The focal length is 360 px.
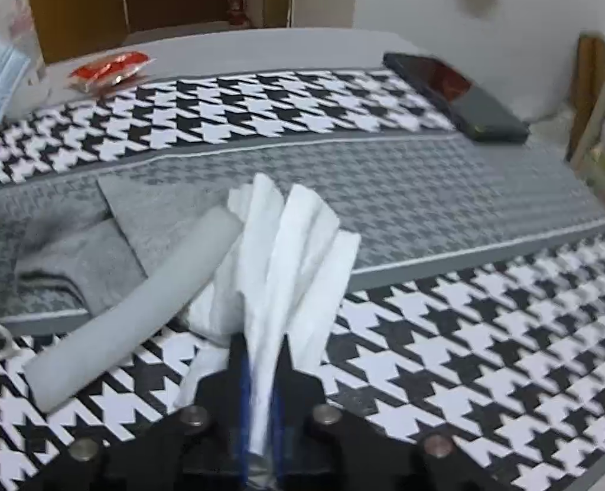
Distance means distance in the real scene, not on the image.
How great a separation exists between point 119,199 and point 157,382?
9.7 cm

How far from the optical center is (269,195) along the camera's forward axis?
0.491 ft

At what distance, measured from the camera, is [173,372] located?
121mm

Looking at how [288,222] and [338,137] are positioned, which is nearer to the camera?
[288,222]

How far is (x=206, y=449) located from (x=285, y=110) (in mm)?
236

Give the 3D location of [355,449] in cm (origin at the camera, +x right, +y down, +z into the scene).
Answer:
(1.3, 4.3, 6.8)

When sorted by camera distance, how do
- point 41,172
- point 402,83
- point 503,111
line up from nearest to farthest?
point 41,172 < point 503,111 < point 402,83

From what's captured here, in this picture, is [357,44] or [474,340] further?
[357,44]

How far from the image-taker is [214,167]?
203mm

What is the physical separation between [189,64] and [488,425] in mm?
374

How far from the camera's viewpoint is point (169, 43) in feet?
1.22

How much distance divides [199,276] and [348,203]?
92 mm

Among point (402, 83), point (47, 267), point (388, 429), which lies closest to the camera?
point (388, 429)

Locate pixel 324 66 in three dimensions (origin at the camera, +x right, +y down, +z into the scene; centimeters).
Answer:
(2.5, -17.5, 32.6)

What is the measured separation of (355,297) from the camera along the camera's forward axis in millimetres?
151

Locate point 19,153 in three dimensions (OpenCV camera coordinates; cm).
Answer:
(-21.6, -7.4, 21.1)

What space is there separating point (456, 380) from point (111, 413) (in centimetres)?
13.1

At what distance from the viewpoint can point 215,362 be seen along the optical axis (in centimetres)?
12.3

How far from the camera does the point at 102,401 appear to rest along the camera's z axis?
0.11 meters

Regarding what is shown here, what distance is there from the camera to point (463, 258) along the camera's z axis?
0.17 meters

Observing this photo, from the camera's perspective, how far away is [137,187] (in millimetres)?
174

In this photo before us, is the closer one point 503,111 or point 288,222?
point 288,222

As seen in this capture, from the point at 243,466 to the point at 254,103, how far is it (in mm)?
250
